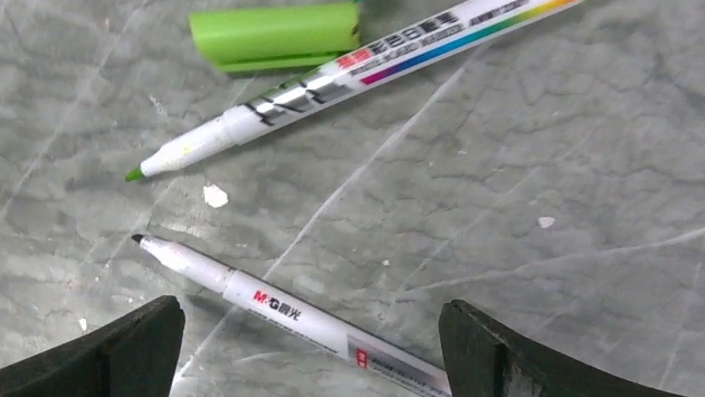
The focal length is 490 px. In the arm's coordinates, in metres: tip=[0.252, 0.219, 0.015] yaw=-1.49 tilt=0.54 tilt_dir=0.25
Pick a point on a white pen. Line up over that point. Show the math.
White pen: at (295, 312)
Where the gripper would land: (313, 301)
Error right in the picture ≈ -0.005 m
Error up in the picture ≈ -0.004 m
Picture right, in the arm's axes = (cos(yaw), sin(yaw)) = (cos(-1.49), sin(-1.49)) = (0.081, -0.997)
Picture up, in the arm's axes = (-sin(yaw), cos(yaw)) = (0.997, 0.081)
Move = error right · picture right + error up · picture up = -0.005 · (0.081, -0.997) + (-0.004) · (0.997, 0.081) = (-0.004, 0.005) m
New position = tip + move = (0.252, 0.219) + (-0.004, 0.005) = (0.248, 0.224) m
Distance to move = √((-0.004)² + 0.005²) = 0.006 m
Lined up already (within 0.02 m)? 0.006 < 0.02, so yes
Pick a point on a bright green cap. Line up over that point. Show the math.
Bright green cap: at (274, 36)
Where the gripper would land: (313, 301)
Error right in the picture ≈ -0.008 m
Error up in the picture ≈ 0.077 m
Picture right, in the arm's axes = (cos(yaw), sin(yaw)) = (cos(-1.49), sin(-1.49)) = (0.081, -0.997)
Picture up, in the arm's axes = (-sin(yaw), cos(yaw)) = (0.997, 0.081)
Move = error right · picture right + error up · picture up = -0.008 · (0.081, -0.997) + 0.077 · (0.997, 0.081) = (0.076, 0.014) m
New position = tip + move = (0.252, 0.219) + (0.076, 0.014) = (0.328, 0.233) m
Distance to move = √(0.076² + 0.014²) = 0.077 m
Lined up already (within 0.02 m)? 0.077 ≥ 0.02, so no
